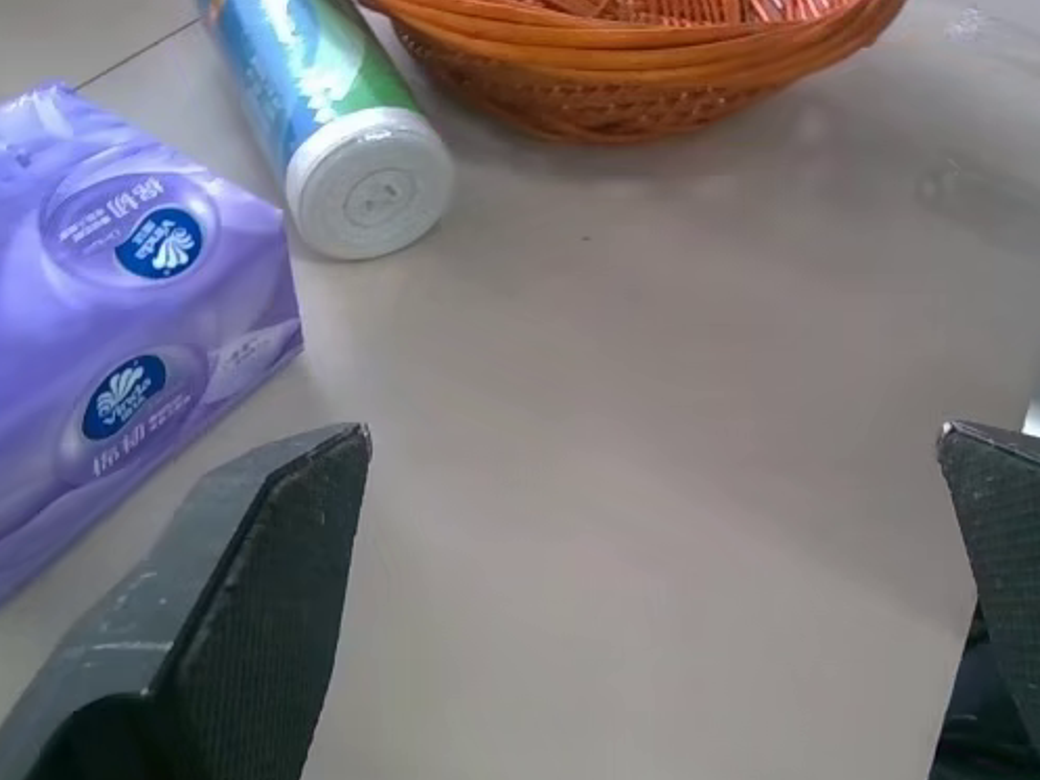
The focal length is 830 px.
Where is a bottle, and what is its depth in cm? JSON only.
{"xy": [325, 88], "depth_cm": 27.0}
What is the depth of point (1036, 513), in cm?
8.2
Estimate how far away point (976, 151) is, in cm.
37.6
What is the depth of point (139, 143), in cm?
22.4
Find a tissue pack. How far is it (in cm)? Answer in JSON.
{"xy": [74, 327], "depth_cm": 19.4}
